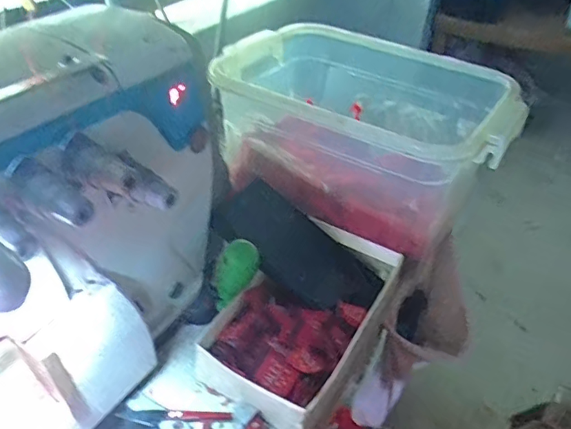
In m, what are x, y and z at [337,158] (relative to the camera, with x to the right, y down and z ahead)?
(0.046, -0.049, 0.430)

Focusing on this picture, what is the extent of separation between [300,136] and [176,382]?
0.232m

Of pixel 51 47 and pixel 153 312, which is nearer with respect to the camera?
pixel 51 47

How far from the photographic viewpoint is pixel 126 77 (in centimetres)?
31.0

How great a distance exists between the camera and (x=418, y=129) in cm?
56.2

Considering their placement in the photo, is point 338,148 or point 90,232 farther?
point 338,148

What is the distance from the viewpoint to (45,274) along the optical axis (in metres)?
0.286

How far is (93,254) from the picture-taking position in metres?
0.324

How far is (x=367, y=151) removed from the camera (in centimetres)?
39.8

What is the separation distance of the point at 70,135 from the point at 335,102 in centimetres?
38.3

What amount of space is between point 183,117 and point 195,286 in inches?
6.46

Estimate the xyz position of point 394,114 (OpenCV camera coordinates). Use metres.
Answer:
(0.127, -0.116, 0.569)

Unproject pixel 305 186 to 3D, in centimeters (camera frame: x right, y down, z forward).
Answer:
(2.0, -2.7, 48.1)

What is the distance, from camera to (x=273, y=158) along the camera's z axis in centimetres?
48.2

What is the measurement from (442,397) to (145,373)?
3.336 feet

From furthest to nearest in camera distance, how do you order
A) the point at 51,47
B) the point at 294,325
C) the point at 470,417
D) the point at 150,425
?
the point at 470,417
the point at 294,325
the point at 150,425
the point at 51,47

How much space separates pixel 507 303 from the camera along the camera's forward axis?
1383 millimetres

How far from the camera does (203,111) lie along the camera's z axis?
1.220 ft

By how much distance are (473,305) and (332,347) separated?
3.709ft

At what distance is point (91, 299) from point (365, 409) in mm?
387

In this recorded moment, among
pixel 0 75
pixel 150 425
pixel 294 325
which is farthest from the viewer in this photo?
pixel 294 325

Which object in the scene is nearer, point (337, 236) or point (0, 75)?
point (0, 75)

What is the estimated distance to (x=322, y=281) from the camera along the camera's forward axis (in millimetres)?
518
